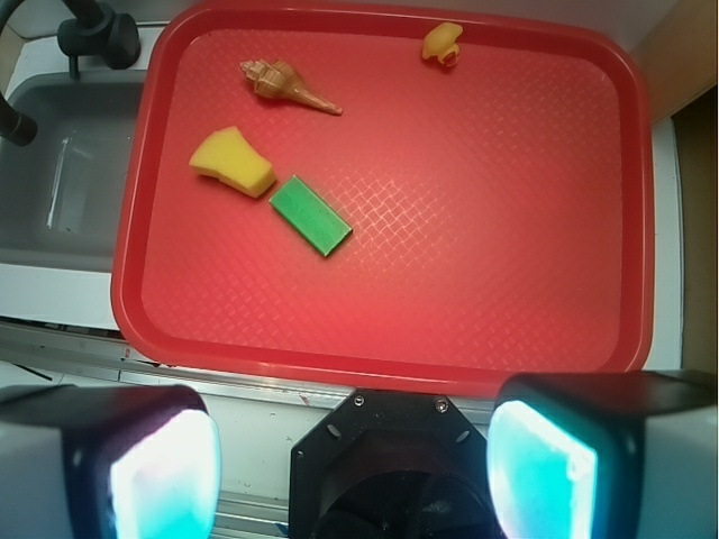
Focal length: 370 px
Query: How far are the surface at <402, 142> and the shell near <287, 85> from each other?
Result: About 11.2 centimetres
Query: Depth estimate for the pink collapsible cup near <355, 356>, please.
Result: The camera can't see the pink collapsible cup from here.
